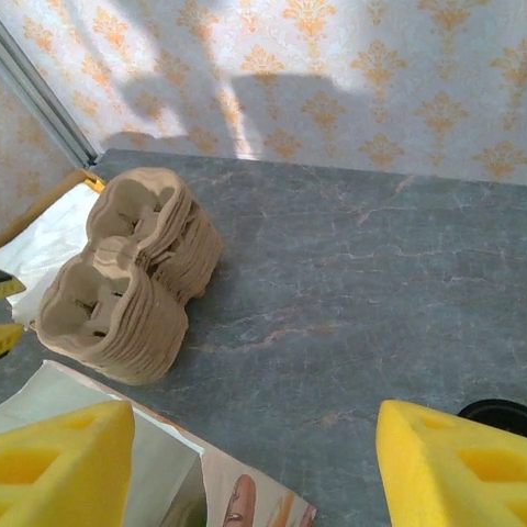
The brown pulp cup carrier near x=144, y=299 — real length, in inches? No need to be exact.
8
